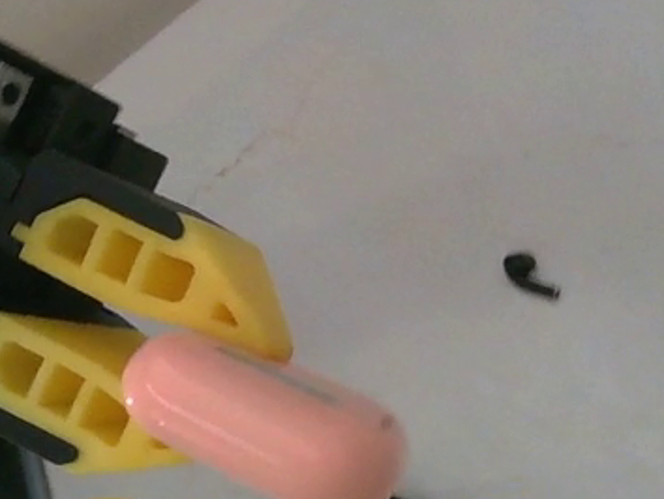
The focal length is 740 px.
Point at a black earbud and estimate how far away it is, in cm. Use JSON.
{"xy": [518, 263], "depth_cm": 36.7}
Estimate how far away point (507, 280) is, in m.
0.374
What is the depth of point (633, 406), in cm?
31.8
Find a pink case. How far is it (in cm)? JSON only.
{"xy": [293, 436], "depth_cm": 13.6}
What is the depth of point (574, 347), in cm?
34.2
